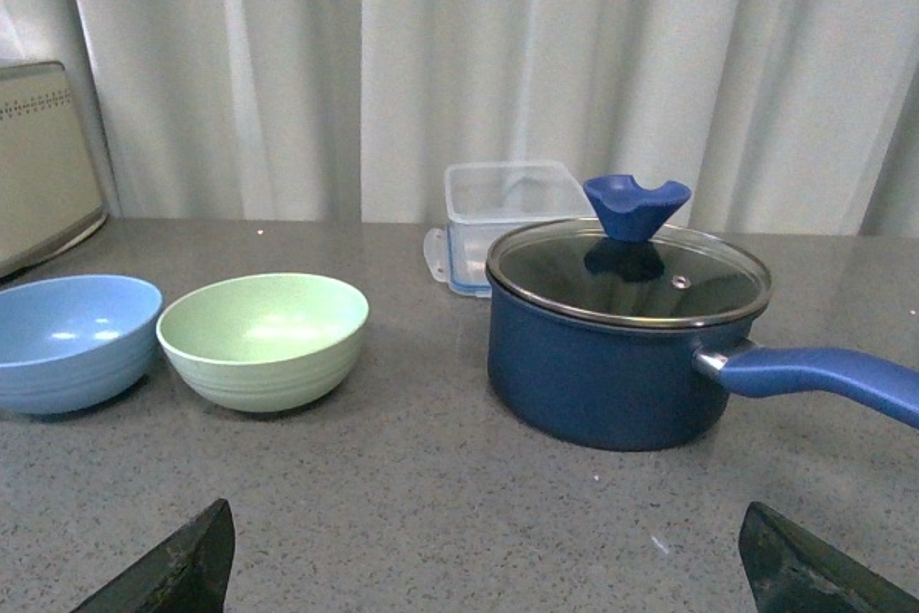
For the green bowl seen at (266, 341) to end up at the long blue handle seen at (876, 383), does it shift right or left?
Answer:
Right
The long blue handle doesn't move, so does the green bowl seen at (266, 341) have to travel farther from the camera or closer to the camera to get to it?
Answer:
Closer
